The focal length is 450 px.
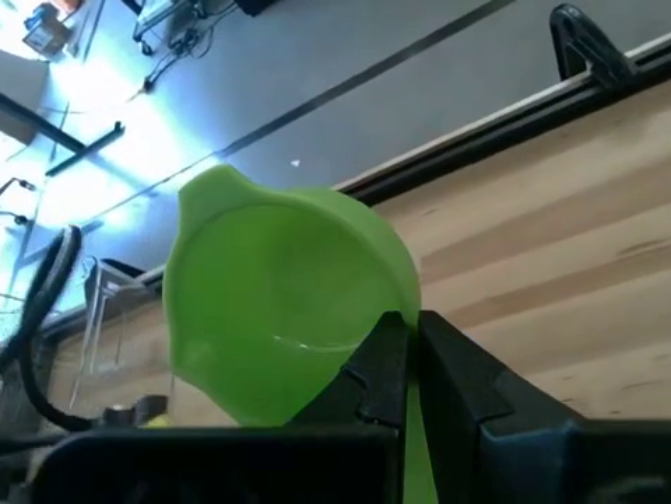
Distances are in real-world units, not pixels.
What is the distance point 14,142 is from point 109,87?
974mm

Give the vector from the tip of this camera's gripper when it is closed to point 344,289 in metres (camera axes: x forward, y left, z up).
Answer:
(0.020, 0.016, 0.008)

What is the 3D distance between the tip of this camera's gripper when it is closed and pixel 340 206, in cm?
3.5

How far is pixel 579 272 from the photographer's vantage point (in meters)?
0.31

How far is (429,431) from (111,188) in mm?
2925

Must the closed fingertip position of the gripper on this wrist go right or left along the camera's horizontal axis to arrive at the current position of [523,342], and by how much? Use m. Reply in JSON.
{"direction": "right", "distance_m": 0.112}

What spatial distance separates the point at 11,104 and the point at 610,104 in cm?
353.5

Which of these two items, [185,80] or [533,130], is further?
[185,80]

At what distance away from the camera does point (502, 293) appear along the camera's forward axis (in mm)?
331

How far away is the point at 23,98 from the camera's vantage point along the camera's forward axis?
3468mm

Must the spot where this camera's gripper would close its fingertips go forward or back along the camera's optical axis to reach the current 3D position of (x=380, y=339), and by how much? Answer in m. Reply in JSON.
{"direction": "back", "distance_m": 0.021}

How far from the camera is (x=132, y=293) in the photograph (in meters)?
0.57

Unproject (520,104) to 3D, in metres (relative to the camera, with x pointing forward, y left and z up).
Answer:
(0.373, -0.157, 0.125)

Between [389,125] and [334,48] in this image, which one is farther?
[334,48]

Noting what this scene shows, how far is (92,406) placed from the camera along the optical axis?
0.54 metres

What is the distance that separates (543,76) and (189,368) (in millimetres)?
1594

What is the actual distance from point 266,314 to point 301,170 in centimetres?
177.7

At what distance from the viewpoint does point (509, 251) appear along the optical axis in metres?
0.34

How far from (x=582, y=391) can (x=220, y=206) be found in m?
0.27

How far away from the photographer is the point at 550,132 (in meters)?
0.36

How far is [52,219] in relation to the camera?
2.93m

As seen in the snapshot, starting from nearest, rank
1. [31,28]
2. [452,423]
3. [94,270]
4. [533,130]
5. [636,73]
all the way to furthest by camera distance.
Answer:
[452,423]
[636,73]
[533,130]
[94,270]
[31,28]

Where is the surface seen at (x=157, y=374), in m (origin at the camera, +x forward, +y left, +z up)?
(0.500, 0.189, -0.131)

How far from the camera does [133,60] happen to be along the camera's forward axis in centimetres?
323.4

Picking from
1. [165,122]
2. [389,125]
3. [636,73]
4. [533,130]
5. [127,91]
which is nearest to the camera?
[636,73]

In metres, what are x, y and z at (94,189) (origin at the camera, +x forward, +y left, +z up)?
(2.790, 1.418, 0.367)

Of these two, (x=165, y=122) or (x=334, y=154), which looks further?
(x=165, y=122)
